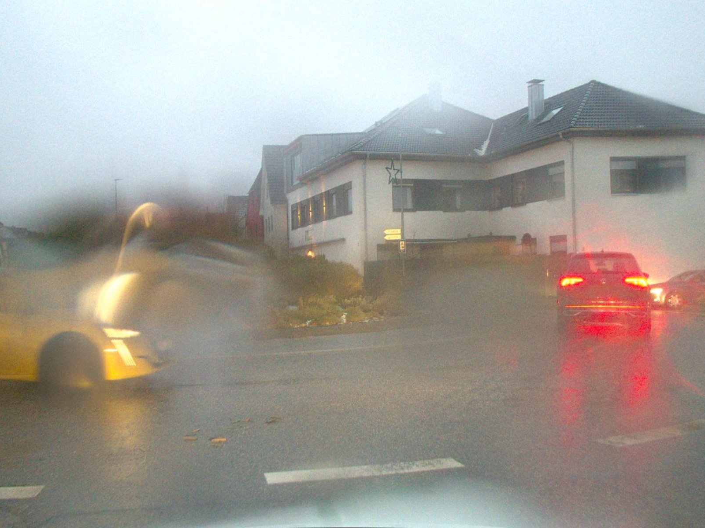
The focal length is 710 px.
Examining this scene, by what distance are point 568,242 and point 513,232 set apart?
15.4 feet

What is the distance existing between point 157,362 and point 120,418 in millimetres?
1206

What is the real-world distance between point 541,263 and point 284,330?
72.9 feet

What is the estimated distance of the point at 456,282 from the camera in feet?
112

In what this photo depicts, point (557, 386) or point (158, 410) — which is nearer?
point (158, 410)

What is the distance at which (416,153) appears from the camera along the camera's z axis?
38919 mm

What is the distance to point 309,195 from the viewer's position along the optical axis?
4707cm

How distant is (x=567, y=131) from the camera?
33178 millimetres

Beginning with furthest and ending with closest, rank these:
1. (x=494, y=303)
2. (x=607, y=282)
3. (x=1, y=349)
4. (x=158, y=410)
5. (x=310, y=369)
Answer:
(x=494, y=303)
(x=607, y=282)
(x=310, y=369)
(x=1, y=349)
(x=158, y=410)

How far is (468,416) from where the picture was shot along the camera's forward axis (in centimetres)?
700

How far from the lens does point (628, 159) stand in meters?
33.7

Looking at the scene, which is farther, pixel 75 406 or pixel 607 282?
pixel 607 282

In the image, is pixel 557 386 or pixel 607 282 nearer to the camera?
pixel 557 386

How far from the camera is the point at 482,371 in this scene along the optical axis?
9.51 metres

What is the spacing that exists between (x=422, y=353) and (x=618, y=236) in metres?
25.1

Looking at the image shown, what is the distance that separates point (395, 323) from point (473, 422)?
8.62 metres

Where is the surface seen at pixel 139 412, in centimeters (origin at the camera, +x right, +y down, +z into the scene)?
(-215, 143, 715)

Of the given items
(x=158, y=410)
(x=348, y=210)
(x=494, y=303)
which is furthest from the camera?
(x=348, y=210)

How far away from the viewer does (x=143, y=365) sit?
8654mm

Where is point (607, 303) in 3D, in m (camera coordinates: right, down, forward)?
(4.90, 0.72, 13.71)

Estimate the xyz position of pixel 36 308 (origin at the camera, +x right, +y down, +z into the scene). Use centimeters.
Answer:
(-366, 49, 821)

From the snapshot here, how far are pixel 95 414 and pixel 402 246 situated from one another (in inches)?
1110

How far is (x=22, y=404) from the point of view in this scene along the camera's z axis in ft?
25.8
